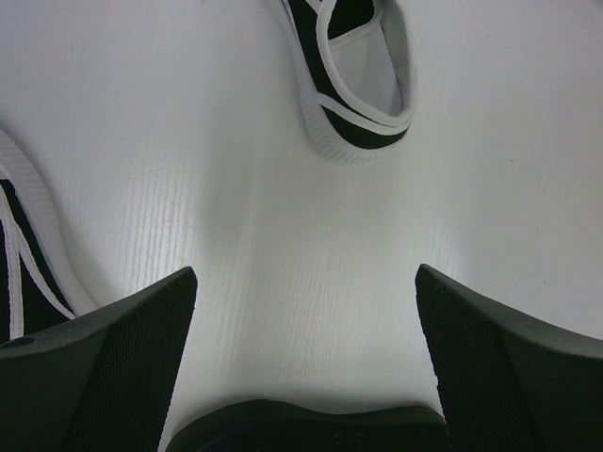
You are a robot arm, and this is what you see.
The white sole at pixel (15, 165) lies to the gripper's left.
Along where the gripper points, the separation between its tips and the white sole at pixel (15, 165) is 10cm.
The distance separating the sneaker at pixel (349, 44) from the fingertips is 19cm.
